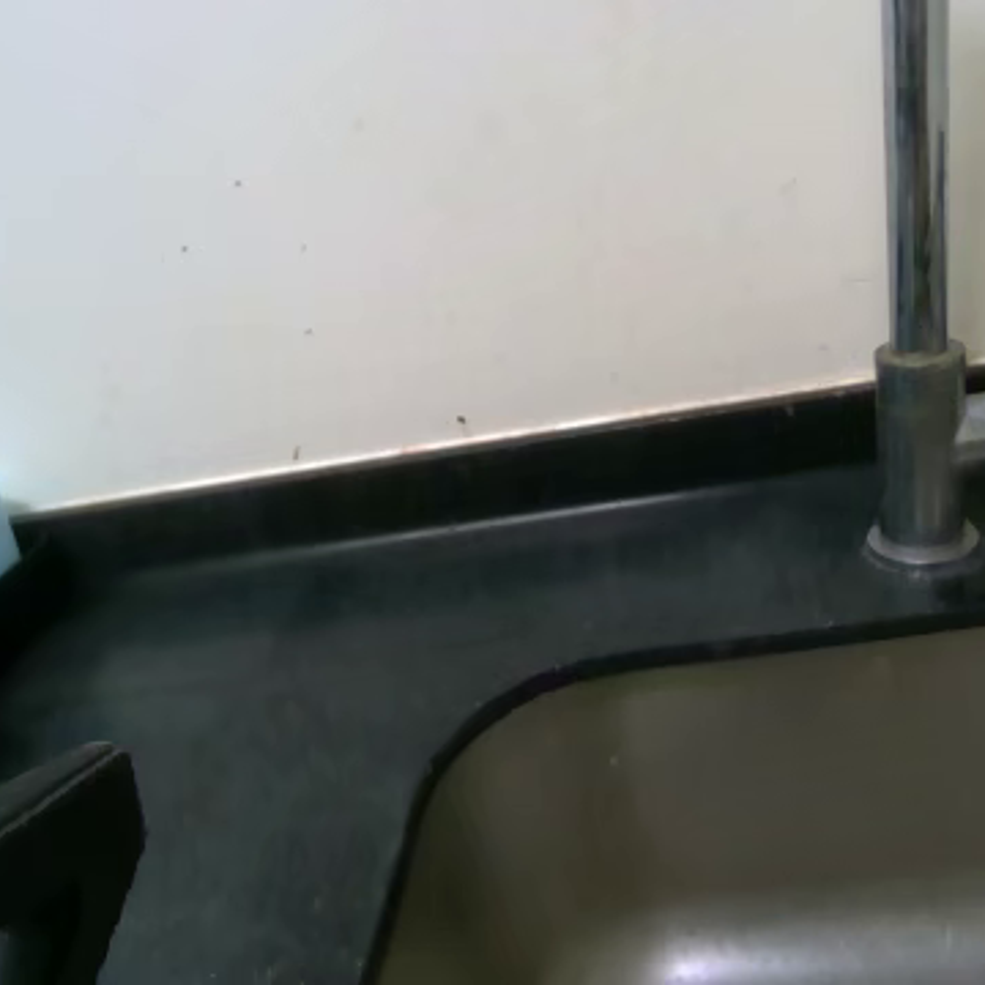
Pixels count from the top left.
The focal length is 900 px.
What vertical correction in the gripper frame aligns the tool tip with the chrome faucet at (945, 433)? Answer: 0.083 m down.
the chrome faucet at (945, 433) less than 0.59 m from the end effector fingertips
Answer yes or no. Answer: Yes.
